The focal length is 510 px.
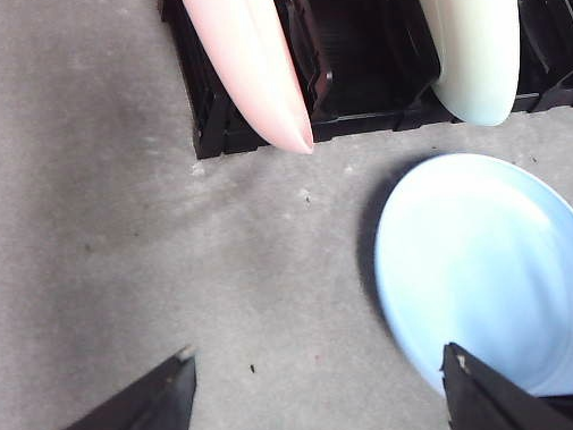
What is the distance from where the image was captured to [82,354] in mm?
300

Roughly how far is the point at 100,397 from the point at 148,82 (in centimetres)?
20.6

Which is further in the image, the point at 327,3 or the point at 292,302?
the point at 327,3

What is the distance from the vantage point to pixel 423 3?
1.097 ft

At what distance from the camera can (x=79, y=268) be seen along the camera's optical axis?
31.5cm

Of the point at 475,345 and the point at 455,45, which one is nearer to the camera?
the point at 455,45

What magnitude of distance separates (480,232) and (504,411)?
1.111ft

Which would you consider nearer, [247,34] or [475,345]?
[247,34]

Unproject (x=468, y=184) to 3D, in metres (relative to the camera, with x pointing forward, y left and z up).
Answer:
(0.413, -0.148, 0.025)

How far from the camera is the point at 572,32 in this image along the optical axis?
0.404 meters

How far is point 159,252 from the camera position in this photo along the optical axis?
1.083 ft

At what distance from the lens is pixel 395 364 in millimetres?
348

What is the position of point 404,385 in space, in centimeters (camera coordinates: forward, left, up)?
(34.6, -8.1, -11.7)

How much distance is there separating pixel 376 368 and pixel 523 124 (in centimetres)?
26.0

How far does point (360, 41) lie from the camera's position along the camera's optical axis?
1.364 ft

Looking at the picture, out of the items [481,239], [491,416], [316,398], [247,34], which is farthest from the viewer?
[481,239]

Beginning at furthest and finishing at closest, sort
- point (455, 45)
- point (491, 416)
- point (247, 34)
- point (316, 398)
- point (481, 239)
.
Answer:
point (481, 239), point (316, 398), point (455, 45), point (247, 34), point (491, 416)

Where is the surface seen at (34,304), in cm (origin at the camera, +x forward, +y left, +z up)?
(30.2, 14.2, -5.1)

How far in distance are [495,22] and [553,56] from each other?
205mm

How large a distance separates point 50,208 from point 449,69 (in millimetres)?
260

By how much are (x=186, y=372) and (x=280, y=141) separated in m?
0.184

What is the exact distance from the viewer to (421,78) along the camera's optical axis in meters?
0.359

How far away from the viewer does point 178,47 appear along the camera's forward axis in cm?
37.7
